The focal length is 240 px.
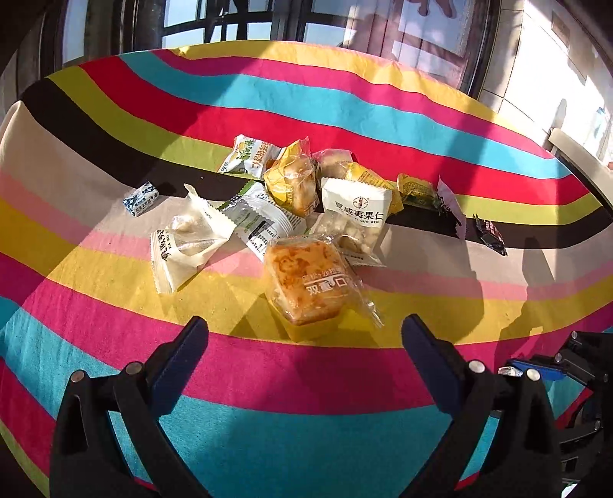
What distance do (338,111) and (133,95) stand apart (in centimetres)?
28.7

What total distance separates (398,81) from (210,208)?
14.06 inches

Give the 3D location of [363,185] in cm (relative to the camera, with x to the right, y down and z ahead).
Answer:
(5.2, -6.0, 20.1)

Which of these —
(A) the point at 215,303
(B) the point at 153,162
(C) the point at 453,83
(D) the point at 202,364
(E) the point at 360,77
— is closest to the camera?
(D) the point at 202,364

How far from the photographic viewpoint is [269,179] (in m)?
0.184

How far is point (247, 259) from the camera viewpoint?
0.177 metres

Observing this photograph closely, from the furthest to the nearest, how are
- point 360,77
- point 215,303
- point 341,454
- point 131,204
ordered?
point 360,77
point 131,204
point 215,303
point 341,454

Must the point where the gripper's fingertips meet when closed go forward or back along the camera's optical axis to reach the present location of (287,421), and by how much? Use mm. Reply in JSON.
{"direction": "back", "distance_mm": 26}

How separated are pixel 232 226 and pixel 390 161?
0.254m

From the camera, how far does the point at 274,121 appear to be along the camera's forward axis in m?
0.278

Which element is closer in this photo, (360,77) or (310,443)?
(310,443)

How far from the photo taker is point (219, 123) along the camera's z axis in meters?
0.263

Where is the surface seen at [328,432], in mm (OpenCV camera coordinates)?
(12, 99, 102)

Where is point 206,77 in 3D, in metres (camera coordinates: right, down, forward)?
(-0.152, -0.267, 0.264)

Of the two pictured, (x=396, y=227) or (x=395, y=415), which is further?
(x=396, y=227)

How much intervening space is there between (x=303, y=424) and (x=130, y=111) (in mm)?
355

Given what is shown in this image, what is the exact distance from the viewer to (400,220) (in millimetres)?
238

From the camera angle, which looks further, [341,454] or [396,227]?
[396,227]

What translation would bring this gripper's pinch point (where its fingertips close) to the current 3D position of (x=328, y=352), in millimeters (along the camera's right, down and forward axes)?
(14, 27, 5)

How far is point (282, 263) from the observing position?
132mm

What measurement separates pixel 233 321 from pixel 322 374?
64 mm

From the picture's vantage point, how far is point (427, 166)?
0.300 metres

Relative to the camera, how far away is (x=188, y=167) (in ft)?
0.772

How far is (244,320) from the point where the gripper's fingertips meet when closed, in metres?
0.042

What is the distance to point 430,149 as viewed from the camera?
305 mm

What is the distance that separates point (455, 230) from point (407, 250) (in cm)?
9.8

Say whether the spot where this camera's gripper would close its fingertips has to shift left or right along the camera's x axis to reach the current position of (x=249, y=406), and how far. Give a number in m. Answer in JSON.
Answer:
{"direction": "left", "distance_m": 0.031}
